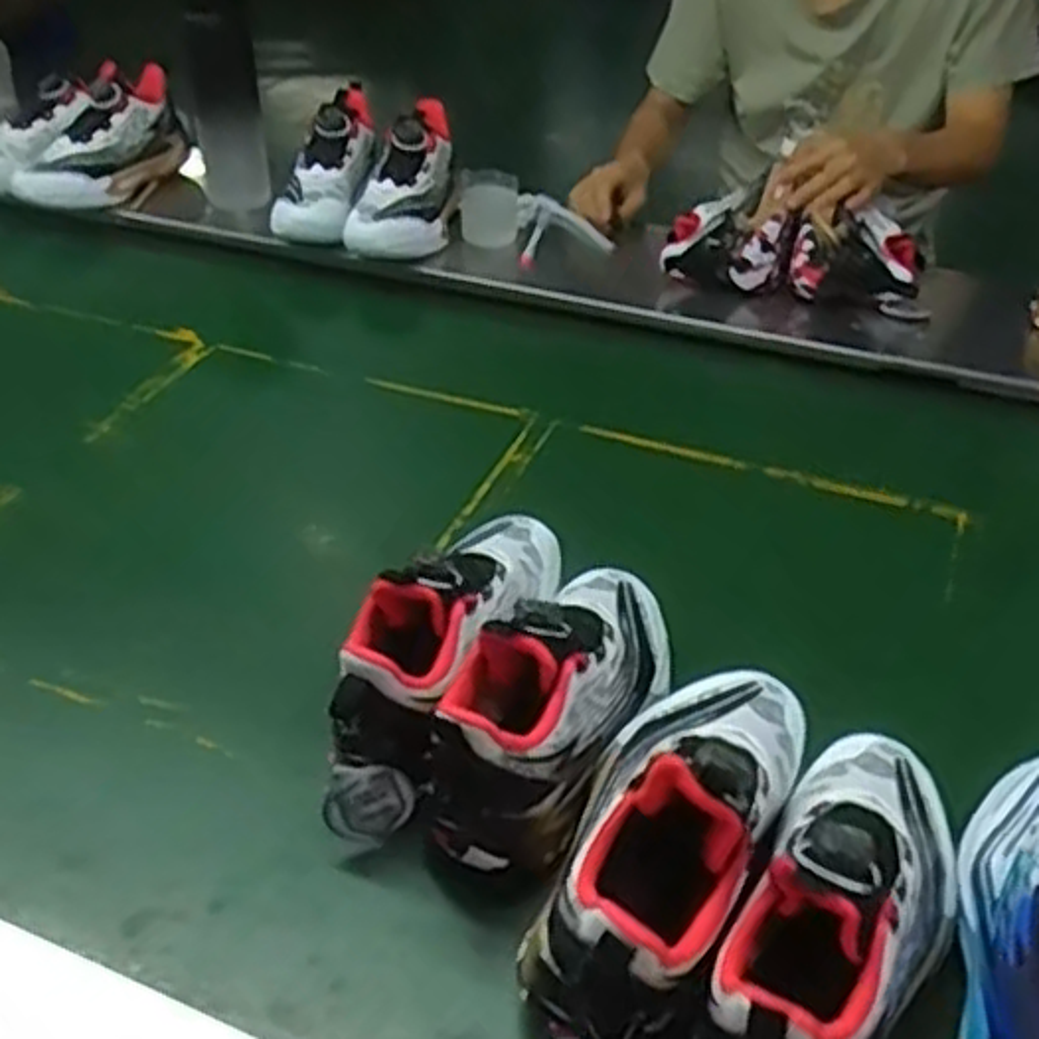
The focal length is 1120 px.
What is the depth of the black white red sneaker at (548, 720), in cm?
67.3
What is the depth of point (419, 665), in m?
0.666
